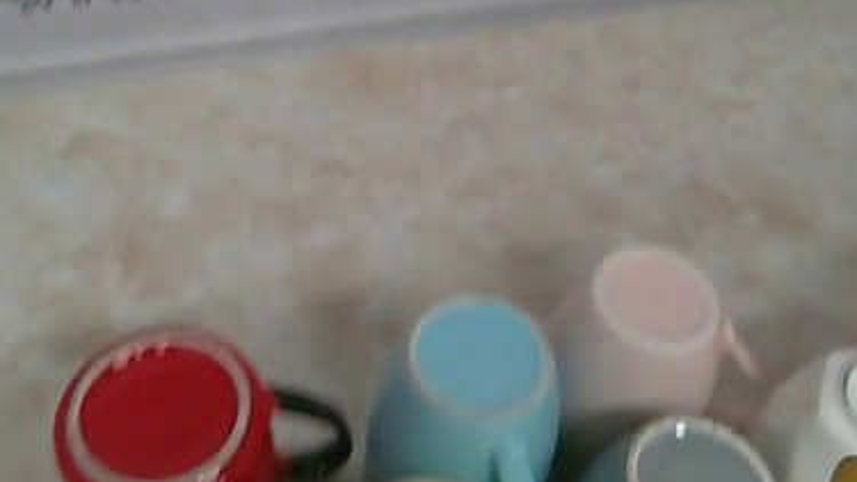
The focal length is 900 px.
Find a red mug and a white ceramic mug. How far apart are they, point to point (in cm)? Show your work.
Red mug: at (163, 421), depth ≈ 34.0 cm
White ceramic mug: at (641, 332), depth ≈ 35.7 cm
Difference in the image plane ≈ 18.8 cm
Depth difference = 35.7 - 34.0 = 1.7 cm
Straight-line distance = √(difference in the image plane² + depth difference²) = √(18.8² + 1.7²) = 18.9 cm
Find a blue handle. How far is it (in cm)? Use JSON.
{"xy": [513, 467], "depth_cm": 32.9}
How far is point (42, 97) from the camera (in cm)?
59.5
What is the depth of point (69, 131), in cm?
57.3
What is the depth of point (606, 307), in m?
0.365
